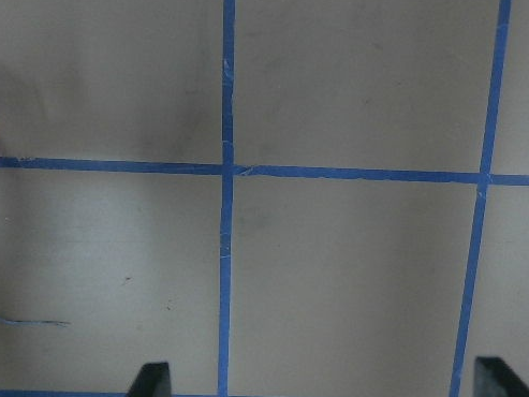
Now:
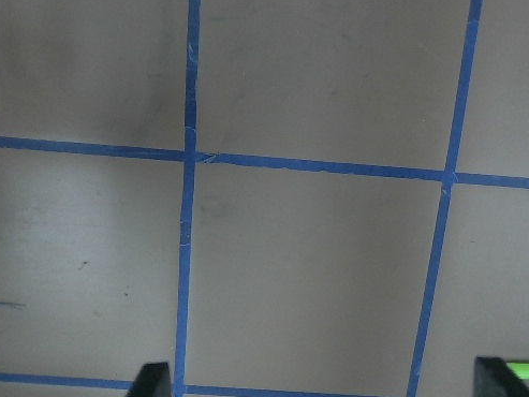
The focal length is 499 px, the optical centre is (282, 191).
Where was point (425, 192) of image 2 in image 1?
[461, 195]
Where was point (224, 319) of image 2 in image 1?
[266, 328]
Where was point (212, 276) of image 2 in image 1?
[253, 286]
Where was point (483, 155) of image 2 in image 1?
[517, 155]
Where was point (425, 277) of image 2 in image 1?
[463, 279]
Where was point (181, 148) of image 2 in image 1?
[219, 162]
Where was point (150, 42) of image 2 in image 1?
[186, 60]
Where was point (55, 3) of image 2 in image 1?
[93, 27]
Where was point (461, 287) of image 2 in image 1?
[500, 287]
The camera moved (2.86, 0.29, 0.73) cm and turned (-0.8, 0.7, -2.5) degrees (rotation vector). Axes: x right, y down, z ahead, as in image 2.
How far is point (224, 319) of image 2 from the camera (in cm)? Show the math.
In image 1: (266, 328)
Lens distortion: small
Without the rotation = (266, 328) rotated by (0.8, -0.7, 2.5) degrees = (254, 320)
Disparity in x = 254 - 224 = 30 px
Pixels from centre = 254 - 282 = -28 px
Depth = (focal length × move right - pixels from centre × move ahead) / disparity = (499 × 2.86 - (-28) × 0.73) / 30 = (1427.14 - (-20.44)) / 30 = 1447.58 / 30 = 48.3 cm
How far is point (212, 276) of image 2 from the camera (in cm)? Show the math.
In image 1: (253, 286)
Lens distortion: small
Without the rotation = (253, 286) rotated by (0.8, -0.7, 2.5) degrees = (243, 277)
Disparity in x = 243 - 212 = 31 px
Pixels from centre = 243 - 282 = -39 px
Depth = (focal length × move right - pixels from centre × move ahead) / disparity = (499 × 2.86 - (-39) × 0.73) / 31 = (1427.14 - (-28.47)) / 31 = 1455.61 / 31 = 47.0 cm
